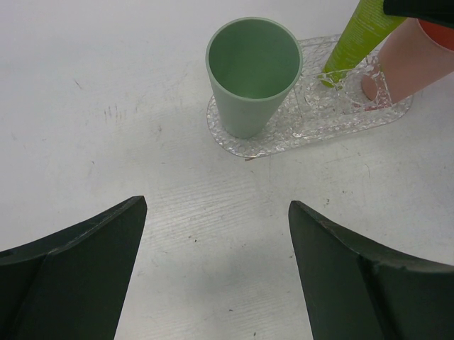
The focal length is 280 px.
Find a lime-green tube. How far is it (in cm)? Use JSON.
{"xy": [369, 25], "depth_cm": 24.7}
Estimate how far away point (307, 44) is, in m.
0.392
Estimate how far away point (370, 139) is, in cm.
37.4
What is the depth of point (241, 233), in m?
0.344
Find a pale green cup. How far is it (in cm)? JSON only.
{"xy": [254, 56], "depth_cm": 29.9}
